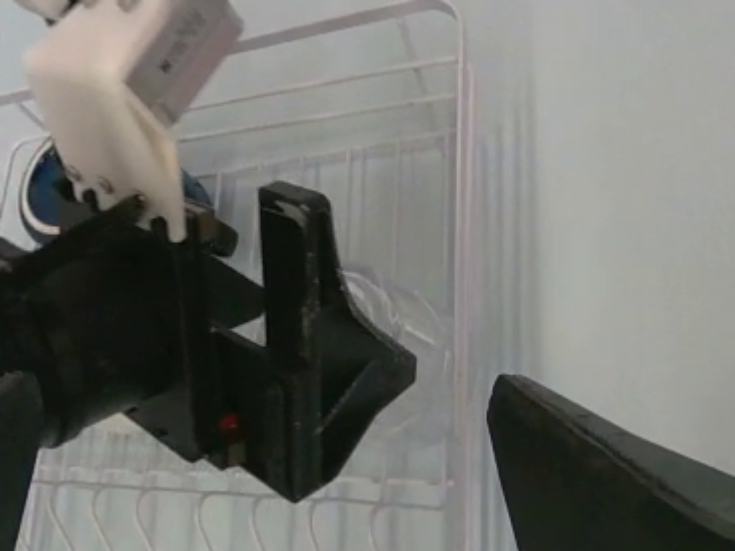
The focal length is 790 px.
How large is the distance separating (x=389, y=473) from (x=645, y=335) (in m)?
0.146

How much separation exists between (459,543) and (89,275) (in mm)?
248

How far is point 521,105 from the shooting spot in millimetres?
459

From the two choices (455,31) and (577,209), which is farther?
(455,31)

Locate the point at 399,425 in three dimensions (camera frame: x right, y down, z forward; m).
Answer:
(0.016, 0.081, 0.425)

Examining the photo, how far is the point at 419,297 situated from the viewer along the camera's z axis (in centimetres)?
44.4

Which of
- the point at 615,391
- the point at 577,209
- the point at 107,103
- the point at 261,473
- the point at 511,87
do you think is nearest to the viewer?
the point at 107,103

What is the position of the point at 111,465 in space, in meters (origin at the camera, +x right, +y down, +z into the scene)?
(-0.162, 0.120, 0.476)

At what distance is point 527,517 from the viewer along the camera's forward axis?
0.133 meters

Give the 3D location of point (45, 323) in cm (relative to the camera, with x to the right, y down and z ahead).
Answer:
(-9.0, 1.3, 20.8)

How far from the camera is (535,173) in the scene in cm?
44.3

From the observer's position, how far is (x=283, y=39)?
1.305ft

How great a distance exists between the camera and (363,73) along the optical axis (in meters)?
0.501

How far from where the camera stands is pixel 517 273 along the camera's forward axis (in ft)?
1.409

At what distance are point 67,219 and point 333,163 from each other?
0.817 feet

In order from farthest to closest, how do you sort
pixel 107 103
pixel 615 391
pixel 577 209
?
1. pixel 577 209
2. pixel 615 391
3. pixel 107 103

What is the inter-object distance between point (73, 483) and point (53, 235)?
0.167 m

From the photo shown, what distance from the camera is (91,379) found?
0.708ft

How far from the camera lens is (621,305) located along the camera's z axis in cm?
40.7

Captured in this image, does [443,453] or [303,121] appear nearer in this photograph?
[443,453]

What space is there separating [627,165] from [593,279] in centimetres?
6.4

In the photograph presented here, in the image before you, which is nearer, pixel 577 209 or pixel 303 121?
pixel 577 209

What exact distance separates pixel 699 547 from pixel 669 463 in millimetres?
23
